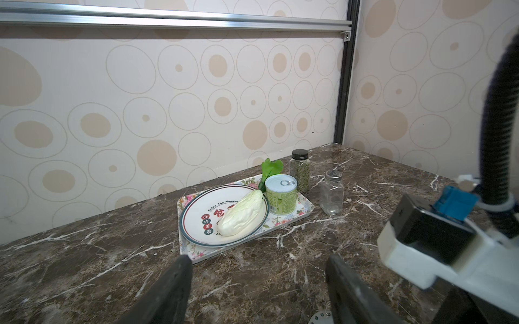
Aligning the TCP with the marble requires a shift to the left.
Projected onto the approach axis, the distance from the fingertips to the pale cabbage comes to 224 mm.
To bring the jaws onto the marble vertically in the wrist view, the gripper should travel 229 mm down.
